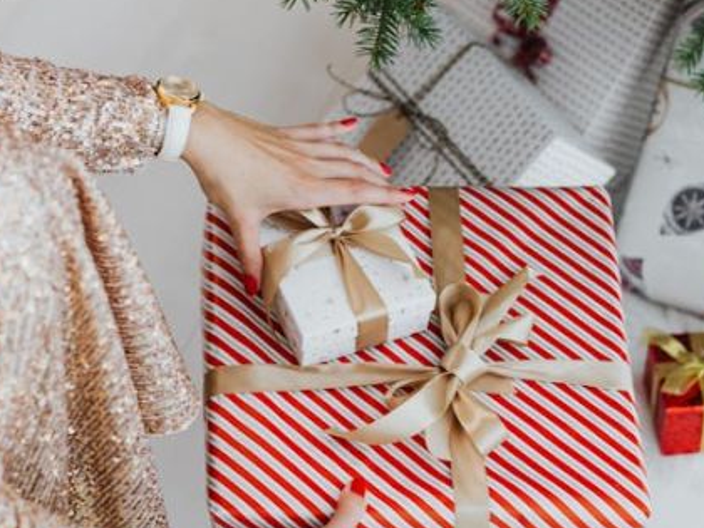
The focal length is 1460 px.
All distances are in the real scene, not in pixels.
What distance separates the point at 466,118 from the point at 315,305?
0.50m

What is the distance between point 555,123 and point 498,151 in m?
0.07

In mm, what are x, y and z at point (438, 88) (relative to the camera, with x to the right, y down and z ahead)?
(98, -200, 1650)

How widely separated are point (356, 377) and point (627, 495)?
0.24 meters

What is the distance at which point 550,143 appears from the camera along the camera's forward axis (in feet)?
5.15

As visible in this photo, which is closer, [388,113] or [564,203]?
[564,203]

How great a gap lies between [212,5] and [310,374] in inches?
33.9

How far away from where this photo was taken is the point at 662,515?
152 centimetres

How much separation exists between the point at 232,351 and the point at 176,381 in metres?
0.05

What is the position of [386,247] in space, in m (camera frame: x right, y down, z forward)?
(0.03, -0.01, 1.23)

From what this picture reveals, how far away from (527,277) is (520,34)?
1.60 ft

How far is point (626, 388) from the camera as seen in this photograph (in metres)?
1.24

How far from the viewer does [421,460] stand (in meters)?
1.20

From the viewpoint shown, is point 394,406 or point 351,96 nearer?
point 394,406

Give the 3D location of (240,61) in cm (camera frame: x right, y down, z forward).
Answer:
(-14, -26, 188)

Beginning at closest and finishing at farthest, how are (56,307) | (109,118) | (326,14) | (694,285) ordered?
1. (56,307)
2. (109,118)
3. (694,285)
4. (326,14)

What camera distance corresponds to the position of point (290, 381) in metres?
1.22

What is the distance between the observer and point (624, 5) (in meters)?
1.63

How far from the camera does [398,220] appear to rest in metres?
1.25

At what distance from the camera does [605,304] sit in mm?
1283

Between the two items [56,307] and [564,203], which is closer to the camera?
[56,307]

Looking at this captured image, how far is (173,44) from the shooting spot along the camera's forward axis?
6.26ft

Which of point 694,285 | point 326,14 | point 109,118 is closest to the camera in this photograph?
point 109,118
